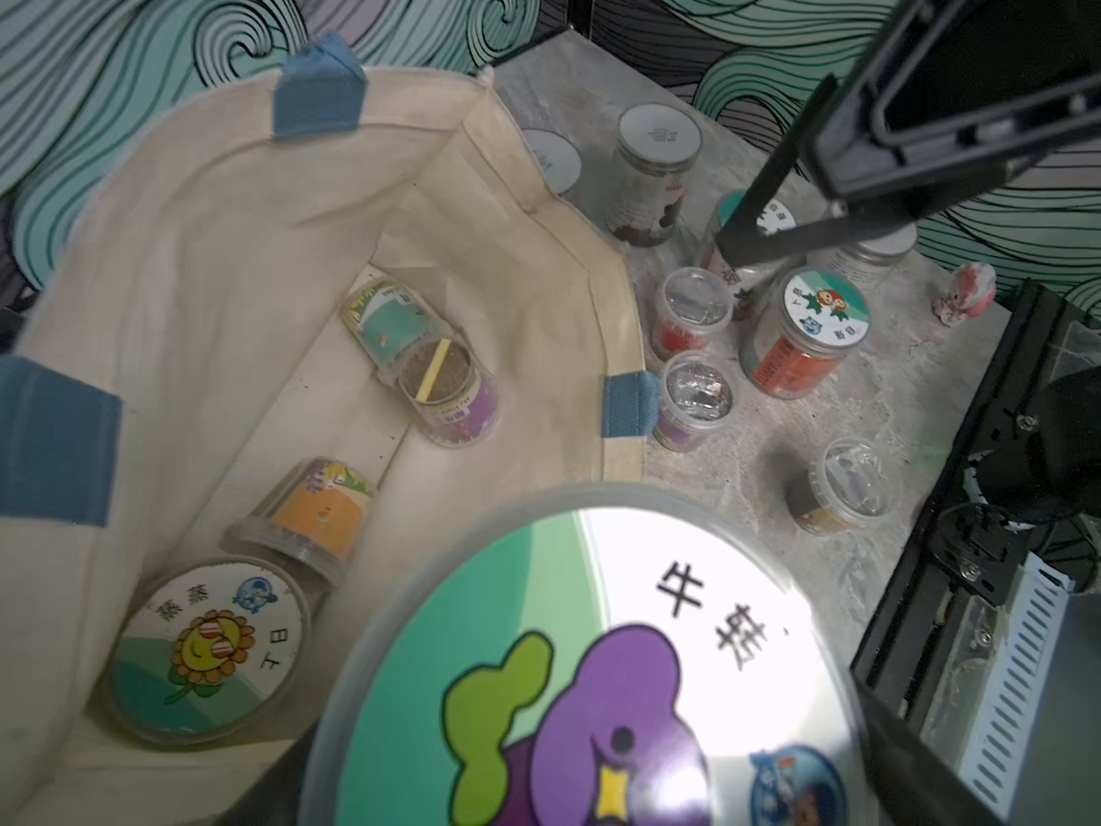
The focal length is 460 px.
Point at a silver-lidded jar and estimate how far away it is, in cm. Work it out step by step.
Pixel: (657, 147)
Endpoints: (613, 169), (683, 180)
Apparent size = √((683 - 613)² + (180 - 169)²) = 71 px
True size ≈ 7.1 cm
Distance from the camera = focal length × true size / apparent size = 460 × 7.1 / 71 = 46.0 cm
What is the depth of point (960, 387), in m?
0.491
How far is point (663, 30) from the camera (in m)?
0.673
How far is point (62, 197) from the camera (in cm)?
41.1
